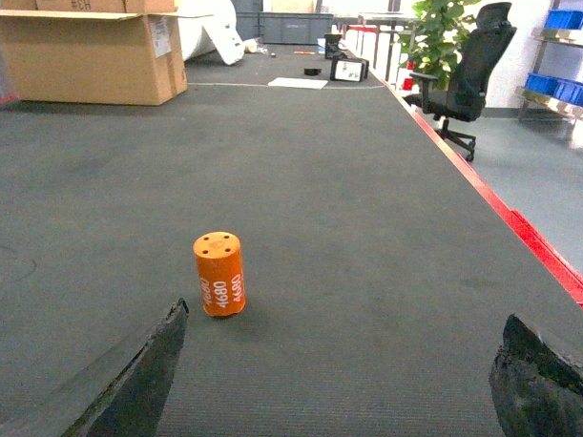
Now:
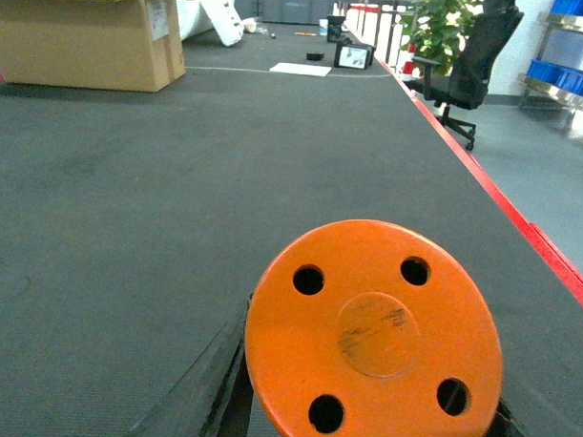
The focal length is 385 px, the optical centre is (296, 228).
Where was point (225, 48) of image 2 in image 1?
[227, 66]
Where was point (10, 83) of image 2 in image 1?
[23, 101]
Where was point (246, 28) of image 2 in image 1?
[247, 48]
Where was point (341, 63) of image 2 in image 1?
[337, 76]
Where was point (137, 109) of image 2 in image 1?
[141, 120]
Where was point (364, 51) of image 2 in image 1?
[359, 64]
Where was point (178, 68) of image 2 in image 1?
[181, 83]
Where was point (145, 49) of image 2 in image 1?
[148, 65]
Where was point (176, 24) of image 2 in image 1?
[179, 42]
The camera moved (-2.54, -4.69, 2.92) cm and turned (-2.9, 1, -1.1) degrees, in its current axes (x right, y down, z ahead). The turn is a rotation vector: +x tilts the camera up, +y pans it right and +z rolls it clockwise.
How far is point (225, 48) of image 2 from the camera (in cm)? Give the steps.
Same point in image 1: (227, 66)
Lens distortion: small
With the camera's turn undone = (227, 66) rotated by (2.9, -1, 1.1) degrees = (222, 41)
Shift in y = 41 - 48 = -7 px, too small to triangulate
Depth by eye ≈ 174.9 cm
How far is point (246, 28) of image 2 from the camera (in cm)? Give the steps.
Same point in image 1: (247, 48)
Lens distortion: small
With the camera's turn undone = (247, 48) rotated by (2.9, -1, 1.1) degrees = (243, 22)
Shift in y = 22 - 28 = -6 px, too small to triangulate
Depth by eye ≈ 218.0 cm
